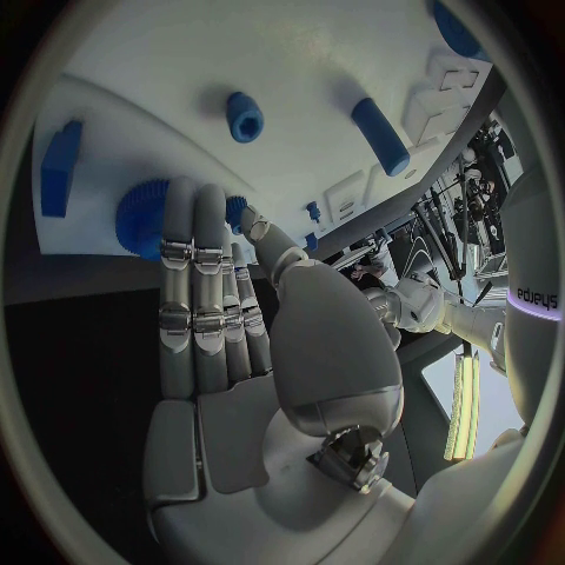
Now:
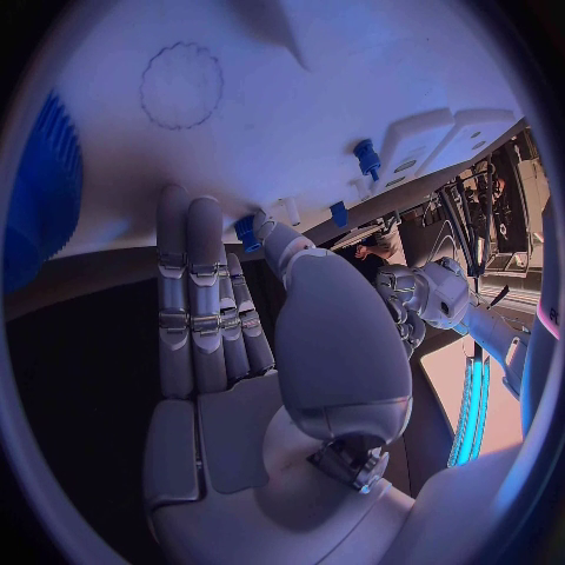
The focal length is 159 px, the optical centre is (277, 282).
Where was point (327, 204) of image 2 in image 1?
[302, 234]
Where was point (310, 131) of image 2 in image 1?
[278, 208]
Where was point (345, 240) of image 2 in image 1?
[341, 262]
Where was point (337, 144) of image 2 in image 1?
[294, 208]
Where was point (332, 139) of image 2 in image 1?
[291, 207]
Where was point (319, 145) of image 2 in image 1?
[285, 211]
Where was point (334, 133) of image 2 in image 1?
[291, 205]
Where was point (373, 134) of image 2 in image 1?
[314, 199]
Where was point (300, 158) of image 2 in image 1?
[276, 218]
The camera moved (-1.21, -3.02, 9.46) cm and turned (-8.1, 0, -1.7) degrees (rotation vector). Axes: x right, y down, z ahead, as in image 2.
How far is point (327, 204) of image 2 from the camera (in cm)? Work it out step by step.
Same point in image 1: (302, 234)
Lens distortion: too large to triangulate
Depth ≈ 17.6 cm
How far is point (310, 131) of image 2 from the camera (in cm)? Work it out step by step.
Same point in image 1: (278, 208)
Lens distortion: too large to triangulate
Depth ≈ 6.2 cm
